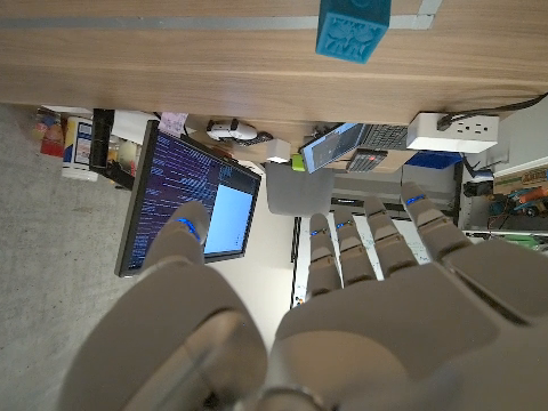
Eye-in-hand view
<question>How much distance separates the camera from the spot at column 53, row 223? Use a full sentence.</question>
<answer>The spot at column 53, row 223 is at a depth of 119.6 centimetres.</answer>
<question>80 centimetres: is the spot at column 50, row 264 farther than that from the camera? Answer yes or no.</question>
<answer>Yes</answer>
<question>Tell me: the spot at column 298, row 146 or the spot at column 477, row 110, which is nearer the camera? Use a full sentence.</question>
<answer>In the depth comparison of the spot at column 298, row 146 and the spot at column 477, row 110, the closer one is the spot at column 477, row 110.</answer>
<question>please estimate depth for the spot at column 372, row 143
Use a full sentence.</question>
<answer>The spot at column 372, row 143 appears at a camera distance of 83.6 centimetres.</answer>
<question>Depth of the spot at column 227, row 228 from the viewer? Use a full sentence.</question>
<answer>Looking through the camera, the spot at column 227, row 228 is about 108.5 centimetres away.</answer>
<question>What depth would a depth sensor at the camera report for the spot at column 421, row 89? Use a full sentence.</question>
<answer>The z-distance from the camera to the spot at column 421, row 89 is 38.6 centimetres.</answer>
